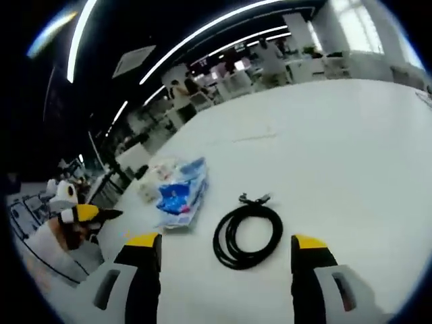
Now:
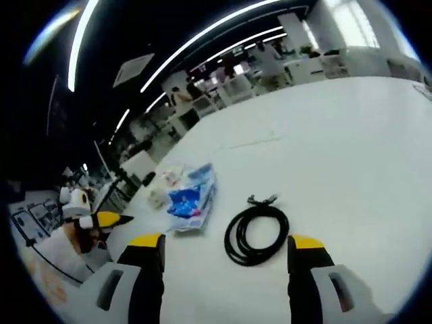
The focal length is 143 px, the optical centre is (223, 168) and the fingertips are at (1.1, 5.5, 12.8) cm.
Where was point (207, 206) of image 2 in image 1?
[197, 202]
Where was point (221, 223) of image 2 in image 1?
[210, 221]
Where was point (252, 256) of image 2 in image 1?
[242, 259]
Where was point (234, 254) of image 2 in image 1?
[223, 257]
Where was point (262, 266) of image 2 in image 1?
[252, 270]
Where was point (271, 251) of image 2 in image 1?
[263, 255]
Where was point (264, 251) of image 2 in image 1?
[256, 254]
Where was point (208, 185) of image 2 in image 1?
[199, 181]
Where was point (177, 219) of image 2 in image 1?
[166, 215]
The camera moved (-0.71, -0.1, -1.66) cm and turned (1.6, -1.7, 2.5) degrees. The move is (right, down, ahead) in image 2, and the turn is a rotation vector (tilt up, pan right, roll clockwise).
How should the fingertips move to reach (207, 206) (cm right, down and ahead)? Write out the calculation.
Match in image 1: (197, 202)
Lens distortion: small
Without the rotation = (197, 202) rotated by (-1.6, 1.7, -2.5) degrees = (203, 207)
Disparity in x = 203 - 207 = -4 px, too small to triangulate
Depth ≈ 31.7 cm
Right of the camera ≈ -3.7 cm
Down from the camera ≈ 8.8 cm
Offset = (right, down, depth) - fingertips = (-3.7, 8.8, 31.7) - (1.1, 5.5, 12.8) = (-4.8, 3.3, 18.9) cm
Between the fingers? no
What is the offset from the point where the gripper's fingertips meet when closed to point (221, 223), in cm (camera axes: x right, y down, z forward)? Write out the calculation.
Match in image 1: (210, 221)
Lens distortion: small
Without the rotation = (210, 221) rotated by (-1.6, 1.7, -2.5) degrees = (217, 226)
Disparity in x = 217 - 221 = -4 px, too small to triangulate
Depth ≈ 27.5 cm
Right of the camera ≈ -0.6 cm
Down from the camera ≈ 11.2 cm
Offset = (right, down, depth) - fingertips = (-0.6, 11.2, 27.5) - (1.1, 5.5, 12.8) = (-1.7, 5.7, 14.7) cm
Between the fingers? no
